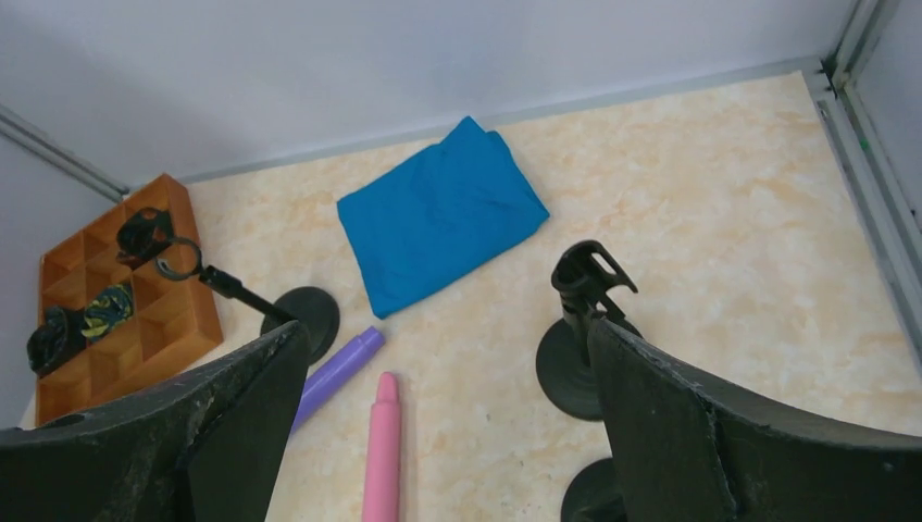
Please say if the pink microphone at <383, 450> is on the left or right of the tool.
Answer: left
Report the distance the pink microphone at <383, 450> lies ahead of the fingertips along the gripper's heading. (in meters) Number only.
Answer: 0.083
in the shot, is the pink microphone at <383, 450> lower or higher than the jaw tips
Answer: lower
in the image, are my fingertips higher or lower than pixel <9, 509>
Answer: higher
